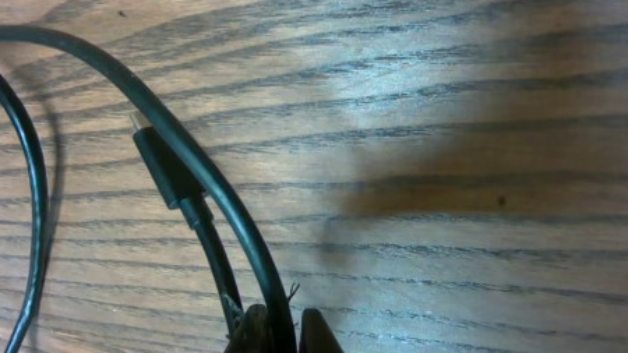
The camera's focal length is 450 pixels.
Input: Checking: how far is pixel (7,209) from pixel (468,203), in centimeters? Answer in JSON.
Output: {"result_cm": 15.5}
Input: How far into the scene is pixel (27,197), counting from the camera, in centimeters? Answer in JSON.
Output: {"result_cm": 15.3}
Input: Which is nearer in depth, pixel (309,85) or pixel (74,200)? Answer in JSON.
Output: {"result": "pixel (309,85)"}
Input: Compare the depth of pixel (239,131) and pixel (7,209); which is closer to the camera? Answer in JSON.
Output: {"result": "pixel (239,131)"}
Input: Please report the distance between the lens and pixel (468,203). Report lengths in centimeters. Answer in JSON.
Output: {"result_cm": 10.7}
